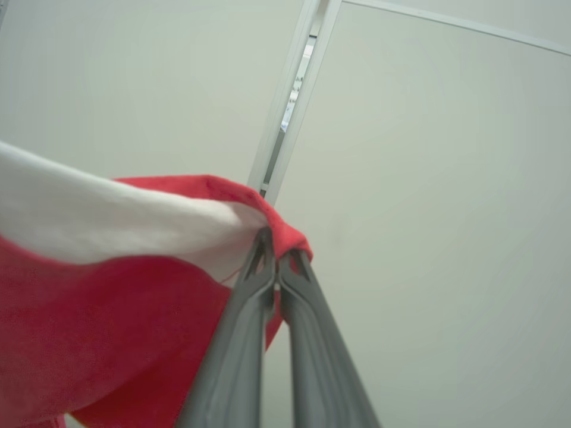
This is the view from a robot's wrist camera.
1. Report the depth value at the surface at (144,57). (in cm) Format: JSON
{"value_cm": 77.5}
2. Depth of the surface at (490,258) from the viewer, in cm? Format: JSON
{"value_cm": 67.6}
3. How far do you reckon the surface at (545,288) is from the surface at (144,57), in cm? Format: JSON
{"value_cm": 113.6}
